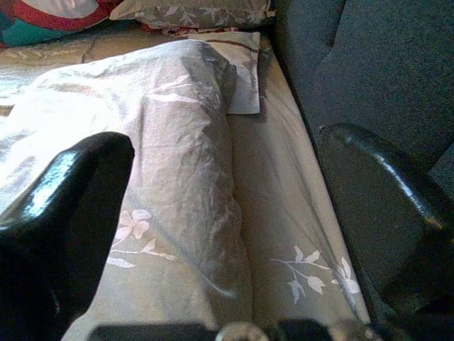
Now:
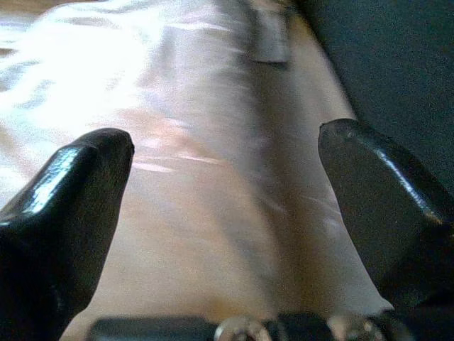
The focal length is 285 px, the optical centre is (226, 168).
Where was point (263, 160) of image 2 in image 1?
[220, 246]
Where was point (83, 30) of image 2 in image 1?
[68, 96]
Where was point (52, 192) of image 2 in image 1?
on the gripper
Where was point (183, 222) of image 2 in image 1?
hidden
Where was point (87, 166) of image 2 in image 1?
on the gripper
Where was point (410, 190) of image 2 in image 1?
on the gripper
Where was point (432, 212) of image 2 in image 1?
on the gripper
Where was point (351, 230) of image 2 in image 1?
on the gripper
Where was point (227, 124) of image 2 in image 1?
[188, 213]
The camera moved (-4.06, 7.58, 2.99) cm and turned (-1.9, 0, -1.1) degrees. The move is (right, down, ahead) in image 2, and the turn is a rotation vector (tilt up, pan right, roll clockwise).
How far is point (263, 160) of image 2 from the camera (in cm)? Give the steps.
In image 1: (220, 246)
Lens distortion: small
Without the rotation = (220, 246) rotated by (1.9, 0, 1.1) degrees = (219, 236)
Parallax in y = 236 - 160 = 76 px
Pixels from centre = 236 - 168 = 68 px
Depth = (focal length * move down - pixels from centre * move ahead) / parallax = (285 * 7.58 - 68 * 2.99) / 76 = (2160.3 - 203.32) / 76 = 1956.98 / 76 = 25.7 cm
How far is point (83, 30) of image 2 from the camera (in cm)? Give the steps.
In image 1: (68, 96)
Lens distortion: small
Without the rotation = (68, 96) rotated by (1.9, 0, 1.1) degrees = (68, 83)
Parallax in y = 83 - 30 = 53 px
Pixels from centre = 83 - 168 = -85 px
Depth = (focal length * move down - pixels from centre * move ahead) / parallax = (285 * 7.58 - (-85) * 2.99) / 53 = (2160.3 - (-254.15)) / 53 = 2414.45 / 53 = 45.6 cm
